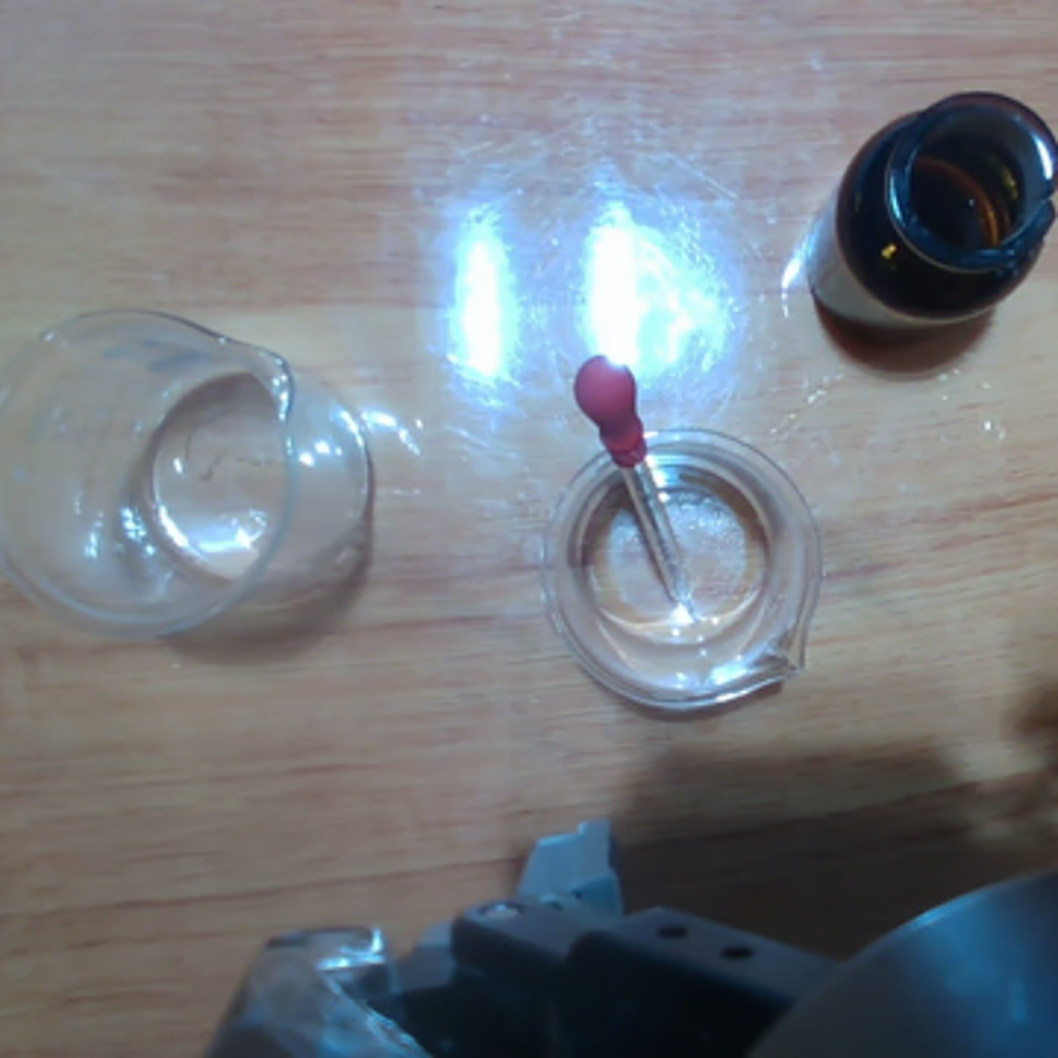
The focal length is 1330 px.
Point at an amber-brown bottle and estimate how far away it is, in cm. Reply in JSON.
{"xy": [936, 224], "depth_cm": 32.7}
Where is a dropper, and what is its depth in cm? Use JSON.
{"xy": [601, 386], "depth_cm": 30.0}
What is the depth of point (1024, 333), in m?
0.422
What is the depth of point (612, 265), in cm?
42.2
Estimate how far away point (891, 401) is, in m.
0.423
